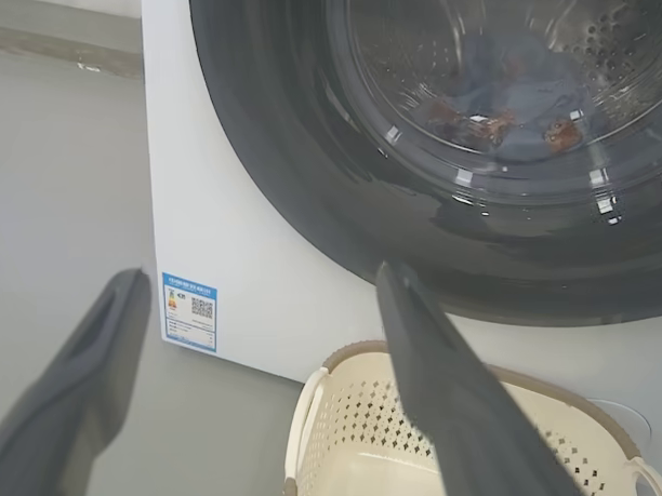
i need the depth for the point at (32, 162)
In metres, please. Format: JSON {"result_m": 0.958}
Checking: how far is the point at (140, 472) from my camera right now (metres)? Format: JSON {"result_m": 0.539}
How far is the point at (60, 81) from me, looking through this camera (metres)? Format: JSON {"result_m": 1.232}
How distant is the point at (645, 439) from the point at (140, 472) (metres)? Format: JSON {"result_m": 0.514}
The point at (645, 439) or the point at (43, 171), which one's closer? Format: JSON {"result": "point at (645, 439)"}
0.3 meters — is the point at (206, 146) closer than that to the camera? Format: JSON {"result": false}
